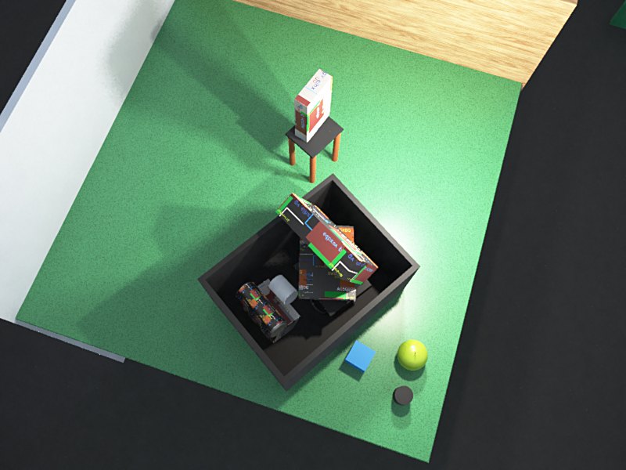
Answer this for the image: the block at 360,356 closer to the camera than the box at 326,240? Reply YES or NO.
NO
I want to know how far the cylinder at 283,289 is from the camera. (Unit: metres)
1.32 meters
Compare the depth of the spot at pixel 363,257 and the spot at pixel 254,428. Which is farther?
the spot at pixel 254,428
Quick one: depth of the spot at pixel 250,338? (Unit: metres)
1.23 meters
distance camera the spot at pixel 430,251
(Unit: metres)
1.53 meters
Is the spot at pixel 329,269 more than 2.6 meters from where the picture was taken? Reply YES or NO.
NO
